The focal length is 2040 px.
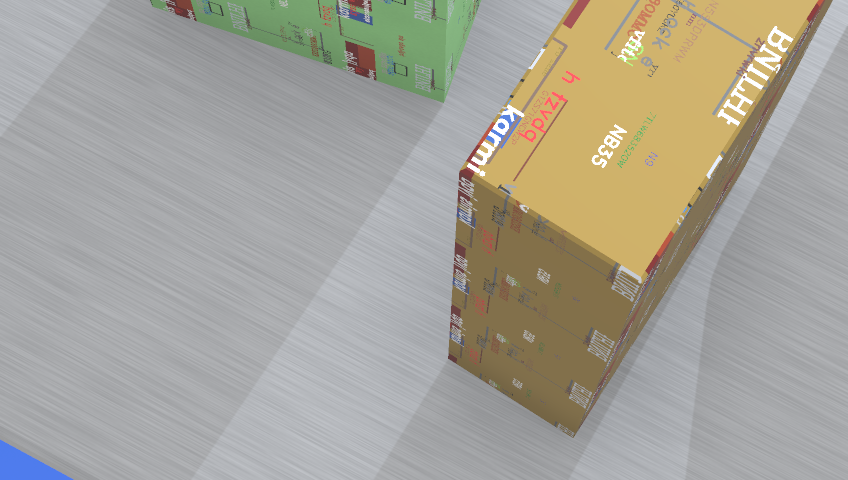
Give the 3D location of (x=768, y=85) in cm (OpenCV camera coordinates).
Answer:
(6.3, -2.8, 37.4)

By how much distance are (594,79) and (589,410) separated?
0.545 feet

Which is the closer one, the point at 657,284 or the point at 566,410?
the point at 657,284

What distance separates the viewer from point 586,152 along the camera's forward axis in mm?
370

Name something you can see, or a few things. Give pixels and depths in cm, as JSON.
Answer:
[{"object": "box", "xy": [608, 184], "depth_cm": 36.9}]

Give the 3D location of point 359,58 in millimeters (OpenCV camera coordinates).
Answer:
(-17, -49, 544)

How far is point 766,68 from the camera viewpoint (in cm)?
37.4

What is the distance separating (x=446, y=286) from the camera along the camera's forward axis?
0.543 m

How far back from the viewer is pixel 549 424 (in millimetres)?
534

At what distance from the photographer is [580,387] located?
0.472 metres

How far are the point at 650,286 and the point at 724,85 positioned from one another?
0.176 ft

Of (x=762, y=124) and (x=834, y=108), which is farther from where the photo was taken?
(x=834, y=108)

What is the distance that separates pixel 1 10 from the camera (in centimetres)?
56.3

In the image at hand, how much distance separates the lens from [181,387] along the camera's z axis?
53.6cm

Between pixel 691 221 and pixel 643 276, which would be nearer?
pixel 643 276

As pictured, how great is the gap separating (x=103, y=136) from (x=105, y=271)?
38 millimetres

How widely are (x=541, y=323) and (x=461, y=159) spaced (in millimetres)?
122

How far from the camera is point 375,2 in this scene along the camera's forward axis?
0.500m
